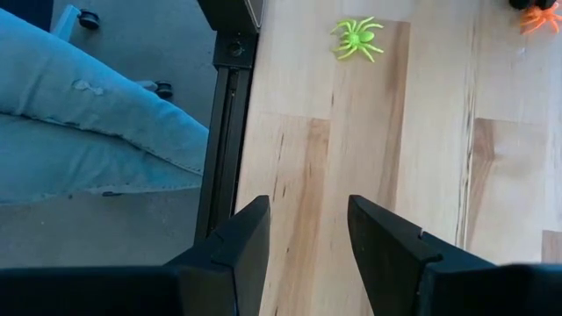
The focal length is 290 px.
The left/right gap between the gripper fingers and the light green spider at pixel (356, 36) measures 0.032 metres right.
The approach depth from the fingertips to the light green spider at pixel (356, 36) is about 0.097 metres.
